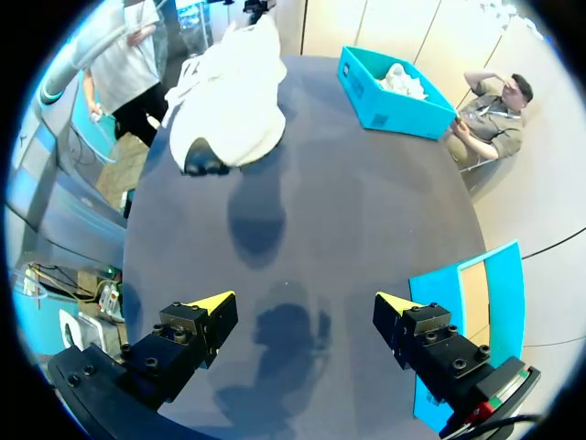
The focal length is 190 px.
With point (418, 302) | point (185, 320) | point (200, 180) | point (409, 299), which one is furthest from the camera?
point (200, 180)

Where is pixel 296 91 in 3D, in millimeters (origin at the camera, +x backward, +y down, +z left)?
(-524, -441, 33)

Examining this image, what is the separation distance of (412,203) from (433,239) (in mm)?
100

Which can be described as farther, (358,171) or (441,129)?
(441,129)

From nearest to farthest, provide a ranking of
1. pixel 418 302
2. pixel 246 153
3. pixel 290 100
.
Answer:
1. pixel 246 153
2. pixel 418 302
3. pixel 290 100

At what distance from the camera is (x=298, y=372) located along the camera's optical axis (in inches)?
10.73

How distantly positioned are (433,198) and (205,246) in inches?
21.52

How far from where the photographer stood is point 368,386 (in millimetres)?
265

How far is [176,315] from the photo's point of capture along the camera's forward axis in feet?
0.202

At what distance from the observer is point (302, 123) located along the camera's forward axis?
465 millimetres

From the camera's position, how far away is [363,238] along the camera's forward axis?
1.211 feet

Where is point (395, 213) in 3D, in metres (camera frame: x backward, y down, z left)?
(-0.396, -0.027, -0.197)

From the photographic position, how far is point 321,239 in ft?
1.186

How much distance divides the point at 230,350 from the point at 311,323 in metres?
0.160

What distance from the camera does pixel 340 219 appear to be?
14.92 inches

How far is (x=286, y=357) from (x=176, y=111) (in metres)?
0.778

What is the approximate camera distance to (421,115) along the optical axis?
416 millimetres

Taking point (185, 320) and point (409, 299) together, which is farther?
point (409, 299)

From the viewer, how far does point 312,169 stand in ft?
1.360

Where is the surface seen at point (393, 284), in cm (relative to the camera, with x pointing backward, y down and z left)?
(-34.1, 11.7, -17.2)

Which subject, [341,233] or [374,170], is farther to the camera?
[374,170]

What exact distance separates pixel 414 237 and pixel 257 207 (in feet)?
1.118

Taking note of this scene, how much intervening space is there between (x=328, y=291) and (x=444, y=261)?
0.957 ft
